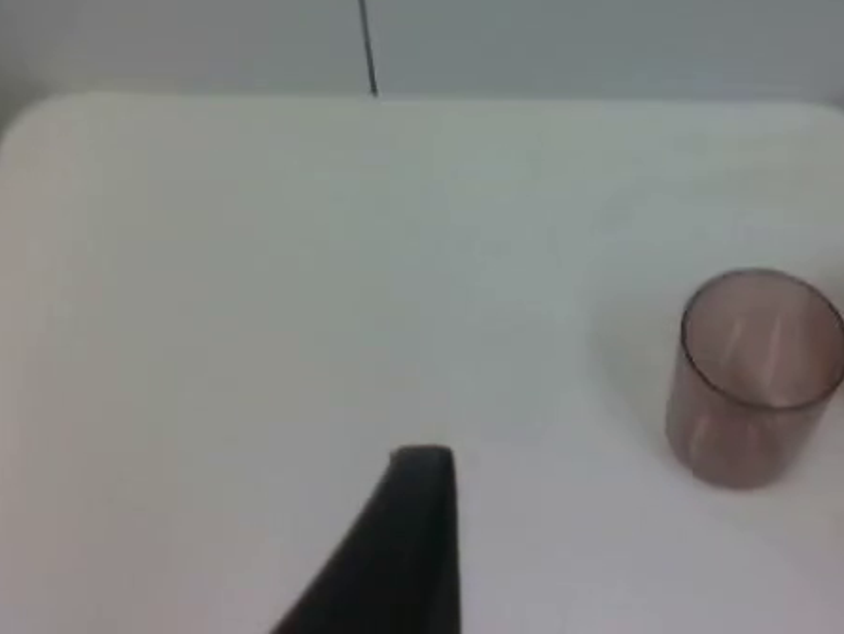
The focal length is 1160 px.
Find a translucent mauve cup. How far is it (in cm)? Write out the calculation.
Location: (765, 345)
Endpoints: (742, 487), (777, 270)
Apparent size = √((777 - 742)² + (487 - 270)²) = 220 px
Physical size ≈ 10.4 cm
Depth = focal length × physical size / apparent size = 1160 × 10.4 / 220 = 54.8 cm
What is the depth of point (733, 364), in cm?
55.3
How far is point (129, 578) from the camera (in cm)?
51.6
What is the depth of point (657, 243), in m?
0.638
